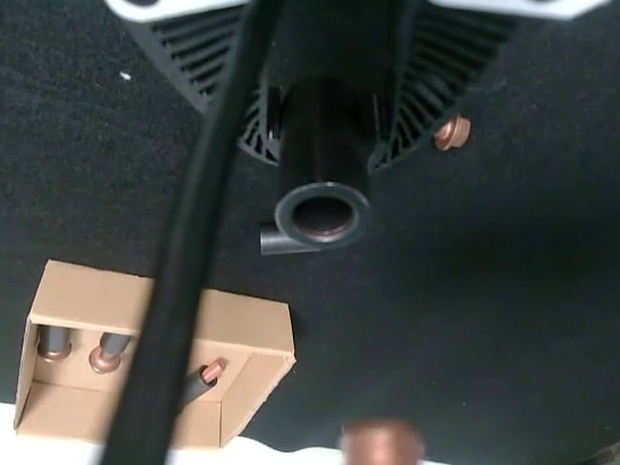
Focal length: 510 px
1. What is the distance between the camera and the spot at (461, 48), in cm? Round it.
Estimated at 9 centimeters.
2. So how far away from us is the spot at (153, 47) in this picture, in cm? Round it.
Approximately 9 centimeters.
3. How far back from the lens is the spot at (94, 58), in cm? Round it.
Somewhere near 20 centimeters.
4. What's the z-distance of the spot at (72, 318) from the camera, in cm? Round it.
25 centimeters or so.
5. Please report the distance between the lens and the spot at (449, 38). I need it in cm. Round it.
9 centimeters, roughly.
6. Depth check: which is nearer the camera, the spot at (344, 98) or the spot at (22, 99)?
That's the spot at (344, 98).
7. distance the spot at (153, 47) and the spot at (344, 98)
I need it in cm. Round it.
4 centimeters
